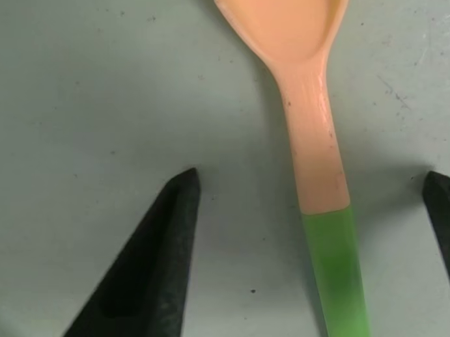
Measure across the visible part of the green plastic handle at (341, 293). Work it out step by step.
Real size ≈ 1.4 cm
Edge pixels: (320, 298), (363, 290)
Size in pixels = √((363 - 320)² + (298 - 290)²) = 44 px
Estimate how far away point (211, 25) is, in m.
0.10
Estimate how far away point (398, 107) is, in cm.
11.5
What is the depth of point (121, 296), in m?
0.08
